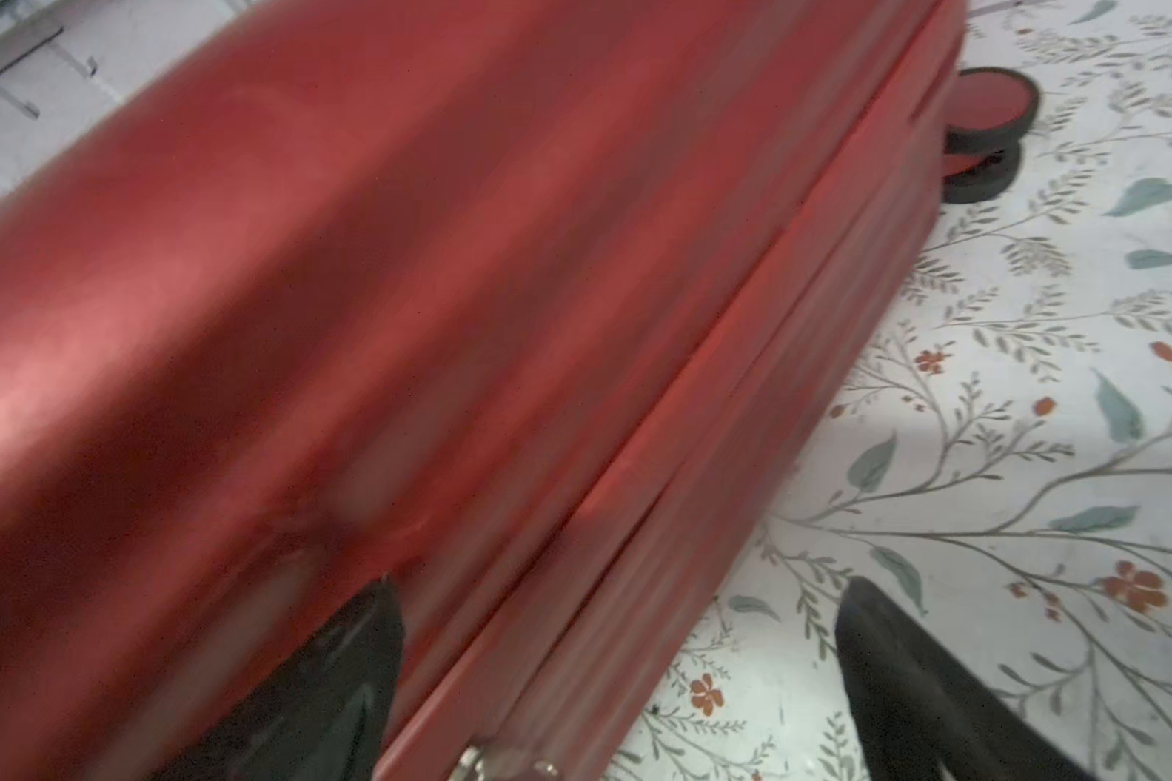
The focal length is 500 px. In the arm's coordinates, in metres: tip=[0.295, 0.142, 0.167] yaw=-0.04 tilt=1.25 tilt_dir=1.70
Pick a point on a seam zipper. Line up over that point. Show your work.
Seam zipper: pixel (684, 385)
Where the gripper would land: (800, 723)
Gap right in the picture ≈ 0.013 m, ignoring height (the point only appears left of the landing spot because of the viewpoint)
Gap up in the picture ≈ 0.054 m
Picture right, in the arm's axes = (cos(yaw), sin(yaw)) = (cos(-0.04), sin(-0.04)) = (0.999, -0.040)
Picture up, in the arm's axes = (-sin(yaw), cos(yaw)) = (0.040, 0.999)
Move = gap right * picture right + gap up * picture up = 0.013 * (0.999, -0.040) + 0.054 * (0.040, 0.999) = (0.015, 0.053) m
Target = tip + move = (0.295, 0.142) + (0.015, 0.053) = (0.310, 0.195) m
Length of the move = sqrt(0.015^2 + 0.053^2) = 0.055 m
Lined up to begin with (within 0.02 m)? 0.055 >= 0.02, so no
